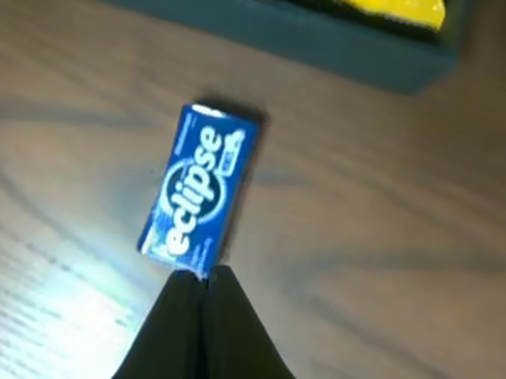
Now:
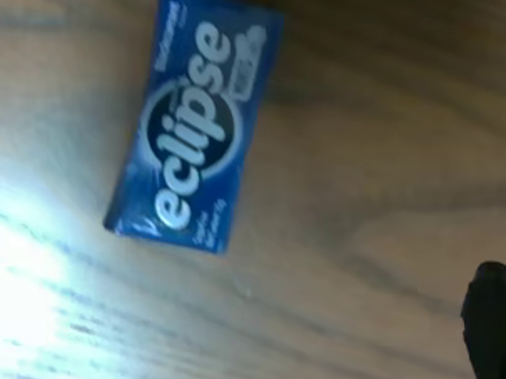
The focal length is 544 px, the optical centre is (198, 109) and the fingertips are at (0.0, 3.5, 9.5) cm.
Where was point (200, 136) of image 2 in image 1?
[198, 196]
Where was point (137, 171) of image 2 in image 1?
[158, 215]
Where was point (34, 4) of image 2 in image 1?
[112, 109]
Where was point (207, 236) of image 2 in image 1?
[199, 261]
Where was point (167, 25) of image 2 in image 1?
[184, 127]
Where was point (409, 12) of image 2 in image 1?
[354, 125]
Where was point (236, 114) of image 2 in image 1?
[222, 184]
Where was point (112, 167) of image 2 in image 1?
[146, 213]
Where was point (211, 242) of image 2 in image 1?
[201, 266]
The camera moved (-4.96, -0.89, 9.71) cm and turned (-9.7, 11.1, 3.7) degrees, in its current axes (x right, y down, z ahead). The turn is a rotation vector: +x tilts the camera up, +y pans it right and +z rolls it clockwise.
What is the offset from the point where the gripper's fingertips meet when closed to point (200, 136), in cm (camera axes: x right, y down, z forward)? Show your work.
Match in image 1: (198, 196)
Lens distortion: small
Without the rotation = (198, 196) rotated by (9.7, -11.1, -3.7) degrees = (94, 107)
Disparity in x = 94 − 200 = -106 px
Pixels from centre = 94 − 198 = -104 px
Depth = (focal length × move right − pixels from centre × move ahead) / disparity = (544 × (-4.96) − (-104) × 9.71) / (-106) = (-2698.24 − (-1009.84)) / (-106) = -1688.4 / (-106) = 15.9 cm
Right of the camera = (x − centre x) × depth / focal length = (200 − 198) × 15.9 / 544 = 0.1 cm
Down from the camera = (y − centre y) × depth / focal length = (136 − 109) × 15.9 / 544 = 0.8 cm
Offset = (right, down, depth) − fingertips = (0.1, 0.8, 15.9) − (0.0, 3.5, 9.5) = (0.1, -2.7, 6.4) cm
Between the fingers? no
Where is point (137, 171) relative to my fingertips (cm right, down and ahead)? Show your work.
Match in image 1: (158, 215)
Lens distortion: small
Without the rotation = (158, 215) rotated by (9.7, -11.1, -3.7) degrees = (55, 129)
Disparity in x = 55 − 137 = -82 px
Pixels from centre = 55 − 198 = -143 px
Depth = (focal length × move right − pixels from centre × move ahead) / disparity = (544 × (-4.96) − (-143) × 9.71) / (-82) = (-2698.24 − (-1388.53)) / (-82) = -1309.71 / (-82) = 16.0 cm
Right of the camera = (x − centre x) × depth / focal length = (137 − 198) × 16.0 / 544 = -1.8 cm
Down from the camera = (y − centre y) × depth / focal length = (171 − 109) × 16.0 / 544 = 1.8 cm
Offset = (right, down, depth) − fingertips = (-1.8, 1.8, 16.0) − (0.0, 3.5, 9.5) = (-1.8, -1.7, 6.5) cm
Between the fingers? no
